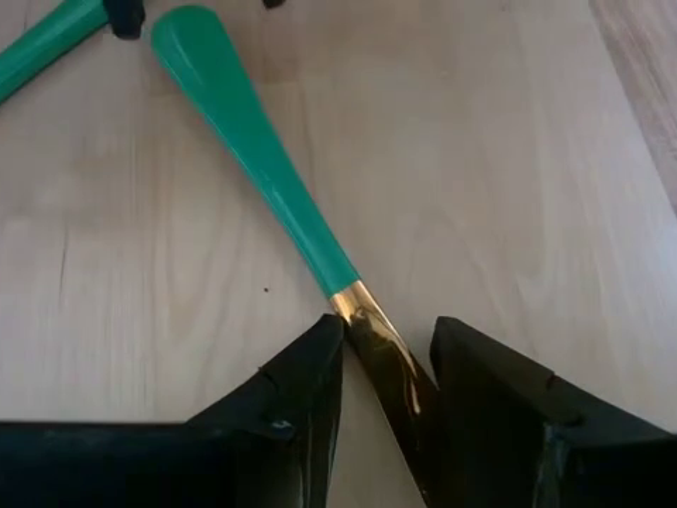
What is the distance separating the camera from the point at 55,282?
110 mm

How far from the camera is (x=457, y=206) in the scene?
11.9cm

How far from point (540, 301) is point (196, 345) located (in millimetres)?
84

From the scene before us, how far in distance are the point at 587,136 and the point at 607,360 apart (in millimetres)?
62

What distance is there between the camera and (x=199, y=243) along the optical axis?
0.373 feet

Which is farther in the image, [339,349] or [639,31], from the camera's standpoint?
[639,31]

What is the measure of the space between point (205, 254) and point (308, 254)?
0.086 ft

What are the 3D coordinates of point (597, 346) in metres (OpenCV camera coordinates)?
(0.062, 0.022, 0.110)

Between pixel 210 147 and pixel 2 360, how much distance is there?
0.07 metres

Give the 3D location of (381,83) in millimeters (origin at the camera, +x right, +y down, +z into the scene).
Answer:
(12, -48, 129)

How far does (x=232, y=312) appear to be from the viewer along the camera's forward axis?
0.355 ft

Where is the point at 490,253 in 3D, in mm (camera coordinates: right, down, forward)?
(38, 0, 116)

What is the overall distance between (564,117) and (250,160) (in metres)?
0.09

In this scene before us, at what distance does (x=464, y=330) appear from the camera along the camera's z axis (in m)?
0.09

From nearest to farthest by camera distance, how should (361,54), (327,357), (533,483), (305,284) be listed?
1. (533,483)
2. (327,357)
3. (305,284)
4. (361,54)

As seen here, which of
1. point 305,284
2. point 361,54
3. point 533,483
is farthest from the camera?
point 361,54

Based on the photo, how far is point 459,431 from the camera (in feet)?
0.28

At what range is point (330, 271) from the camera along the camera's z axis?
0.11 meters

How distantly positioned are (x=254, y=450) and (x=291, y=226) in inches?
2.80

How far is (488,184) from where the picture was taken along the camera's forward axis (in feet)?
0.40

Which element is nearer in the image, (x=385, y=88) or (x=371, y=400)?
(x=371, y=400)

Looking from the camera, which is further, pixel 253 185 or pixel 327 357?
pixel 253 185

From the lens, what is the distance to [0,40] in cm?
13.3
